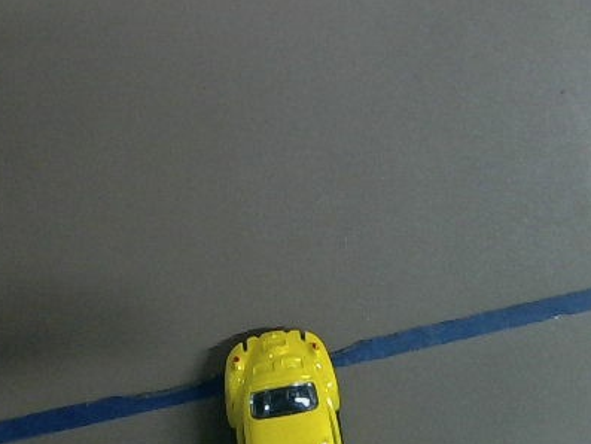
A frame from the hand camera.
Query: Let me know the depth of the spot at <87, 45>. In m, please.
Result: 0.287 m
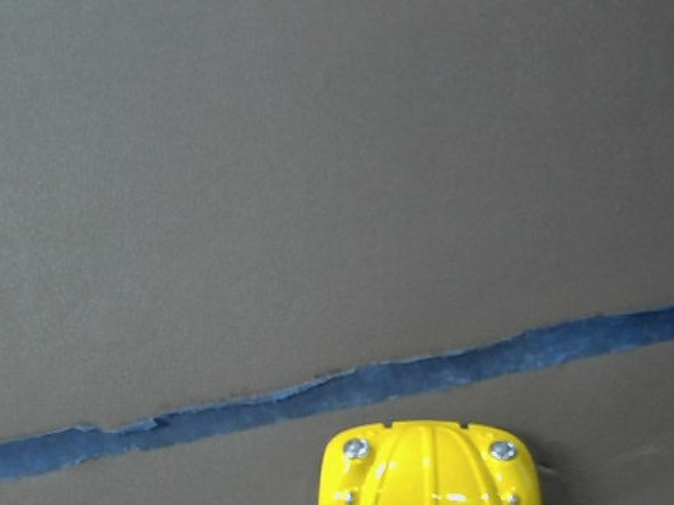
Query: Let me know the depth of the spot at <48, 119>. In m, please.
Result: 0.175 m
